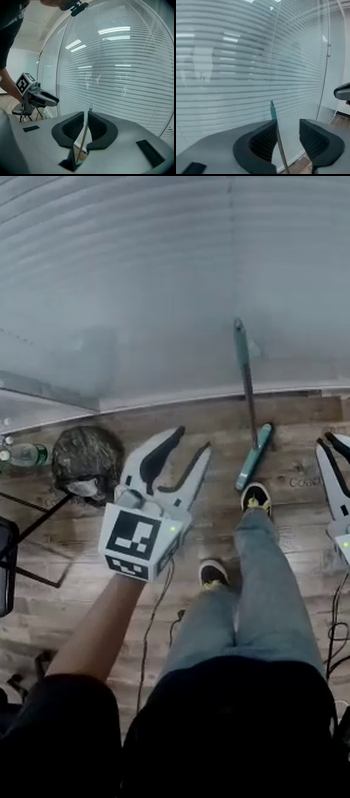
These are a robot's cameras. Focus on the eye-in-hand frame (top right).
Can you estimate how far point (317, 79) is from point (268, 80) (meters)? 0.424 m
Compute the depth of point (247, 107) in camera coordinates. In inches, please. 11.8 in
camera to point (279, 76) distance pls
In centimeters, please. 33.0 cm
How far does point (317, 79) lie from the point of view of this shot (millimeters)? 475 mm
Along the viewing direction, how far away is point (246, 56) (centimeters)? 26.0 cm
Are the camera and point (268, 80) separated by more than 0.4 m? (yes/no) no
